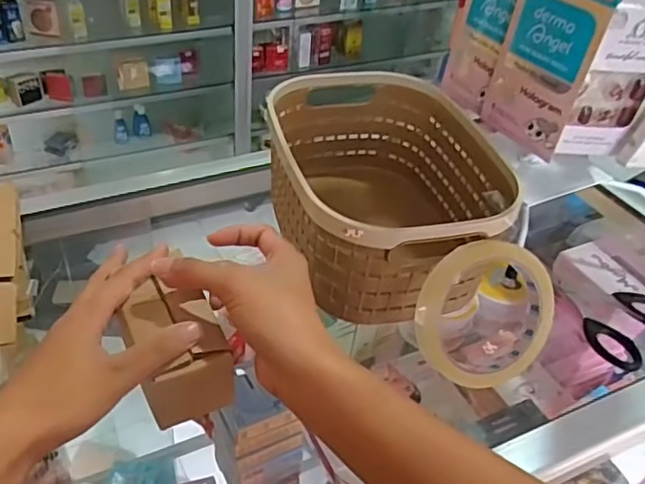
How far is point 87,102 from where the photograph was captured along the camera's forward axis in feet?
5.786

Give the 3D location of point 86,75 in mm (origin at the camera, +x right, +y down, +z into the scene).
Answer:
(-698, -491, 1727)

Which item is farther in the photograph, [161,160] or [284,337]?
[161,160]

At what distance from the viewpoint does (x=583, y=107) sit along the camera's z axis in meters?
0.476

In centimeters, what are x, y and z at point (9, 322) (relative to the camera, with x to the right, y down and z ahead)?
(-20.6, 5.3, 37.8)

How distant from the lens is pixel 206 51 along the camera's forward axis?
1.861 metres

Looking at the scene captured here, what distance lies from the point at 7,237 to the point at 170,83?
1.570m

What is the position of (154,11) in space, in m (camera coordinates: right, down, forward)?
(-0.491, -0.669, 1.720)

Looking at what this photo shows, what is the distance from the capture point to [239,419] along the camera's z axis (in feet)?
1.577

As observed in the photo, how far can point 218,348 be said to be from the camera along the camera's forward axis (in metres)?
0.348

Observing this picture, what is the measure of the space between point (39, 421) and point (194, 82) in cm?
175.6

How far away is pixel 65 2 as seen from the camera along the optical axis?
1.600 meters

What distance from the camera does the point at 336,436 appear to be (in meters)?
0.320

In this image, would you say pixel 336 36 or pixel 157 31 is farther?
pixel 336 36

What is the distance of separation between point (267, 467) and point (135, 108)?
1.574 m

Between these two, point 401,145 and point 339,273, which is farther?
point 401,145

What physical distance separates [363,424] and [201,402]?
0.111 m

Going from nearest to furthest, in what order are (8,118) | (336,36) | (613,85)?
(613,85) → (8,118) → (336,36)

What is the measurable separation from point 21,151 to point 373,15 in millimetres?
1399

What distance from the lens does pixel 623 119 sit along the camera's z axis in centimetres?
47.6

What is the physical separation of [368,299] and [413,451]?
5.45 inches

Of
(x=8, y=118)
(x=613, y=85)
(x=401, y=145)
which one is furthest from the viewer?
(x=8, y=118)

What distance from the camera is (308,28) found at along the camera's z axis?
1986 millimetres
